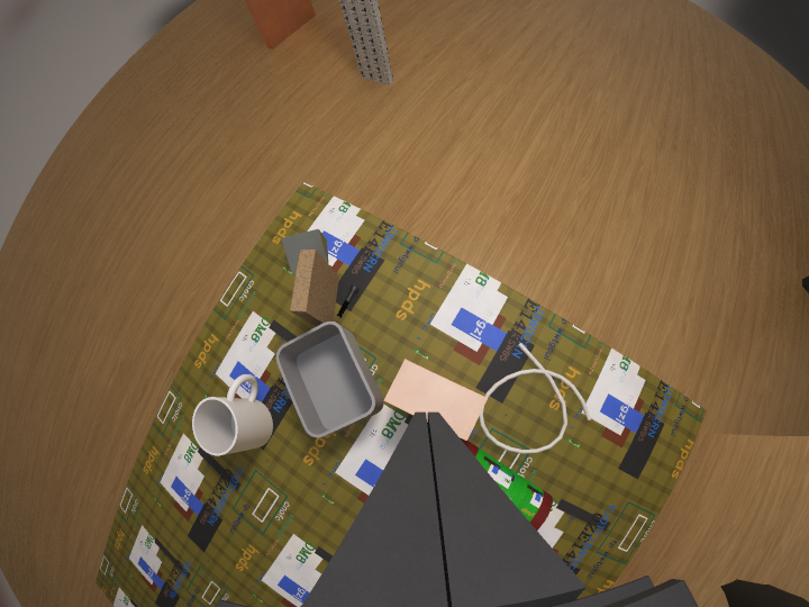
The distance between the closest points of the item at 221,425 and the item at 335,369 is 4.6 cm.
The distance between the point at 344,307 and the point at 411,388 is 16.8 cm.
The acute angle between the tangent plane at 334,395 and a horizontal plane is 0°.
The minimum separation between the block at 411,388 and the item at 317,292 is 12.0 cm.
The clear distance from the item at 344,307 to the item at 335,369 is 1.6 cm.
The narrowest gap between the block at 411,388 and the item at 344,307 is 11.6 cm.
